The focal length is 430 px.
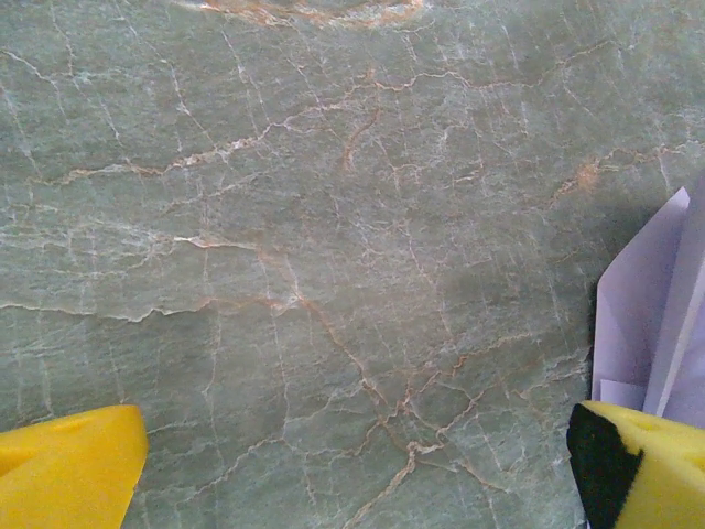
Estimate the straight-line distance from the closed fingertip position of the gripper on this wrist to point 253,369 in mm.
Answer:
48

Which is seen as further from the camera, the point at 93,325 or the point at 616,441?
the point at 93,325

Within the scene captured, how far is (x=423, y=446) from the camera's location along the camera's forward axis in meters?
0.150

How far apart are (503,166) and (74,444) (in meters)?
0.175

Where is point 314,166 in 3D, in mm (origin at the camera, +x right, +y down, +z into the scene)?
(-11, -34, 150)

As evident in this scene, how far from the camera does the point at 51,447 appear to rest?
0.073 metres

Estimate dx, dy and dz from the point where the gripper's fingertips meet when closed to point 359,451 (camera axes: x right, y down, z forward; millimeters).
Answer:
(3, 26, 47)

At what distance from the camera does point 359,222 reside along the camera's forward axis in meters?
0.154

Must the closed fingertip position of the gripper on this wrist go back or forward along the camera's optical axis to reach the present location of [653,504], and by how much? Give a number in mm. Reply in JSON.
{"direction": "back", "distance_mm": 26}

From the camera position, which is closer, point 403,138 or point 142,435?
point 142,435

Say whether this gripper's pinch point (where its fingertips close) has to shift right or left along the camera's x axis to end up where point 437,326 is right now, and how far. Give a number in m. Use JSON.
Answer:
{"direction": "right", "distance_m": 0.032}

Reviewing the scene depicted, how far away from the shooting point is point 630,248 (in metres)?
0.209

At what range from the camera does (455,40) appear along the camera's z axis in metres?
0.186

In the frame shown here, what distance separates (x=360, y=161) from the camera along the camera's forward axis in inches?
6.21

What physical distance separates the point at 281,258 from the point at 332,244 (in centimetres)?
1.9

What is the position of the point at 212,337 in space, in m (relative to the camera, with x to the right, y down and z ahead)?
(-0.040, 0.021, 0.128)

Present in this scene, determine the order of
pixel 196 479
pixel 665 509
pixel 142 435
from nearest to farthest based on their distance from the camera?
pixel 665 509 < pixel 142 435 < pixel 196 479

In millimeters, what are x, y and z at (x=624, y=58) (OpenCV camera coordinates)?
(150, -112, 233)

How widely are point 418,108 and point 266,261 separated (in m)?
0.089

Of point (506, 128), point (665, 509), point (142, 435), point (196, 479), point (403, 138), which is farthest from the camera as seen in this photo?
point (506, 128)

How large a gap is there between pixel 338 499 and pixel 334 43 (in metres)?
0.159

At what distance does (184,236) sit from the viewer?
130mm

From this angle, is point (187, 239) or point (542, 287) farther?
point (542, 287)

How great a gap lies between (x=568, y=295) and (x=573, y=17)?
147mm

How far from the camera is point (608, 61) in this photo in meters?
0.228

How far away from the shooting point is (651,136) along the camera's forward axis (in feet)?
0.761

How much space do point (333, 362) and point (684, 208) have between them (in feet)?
0.710
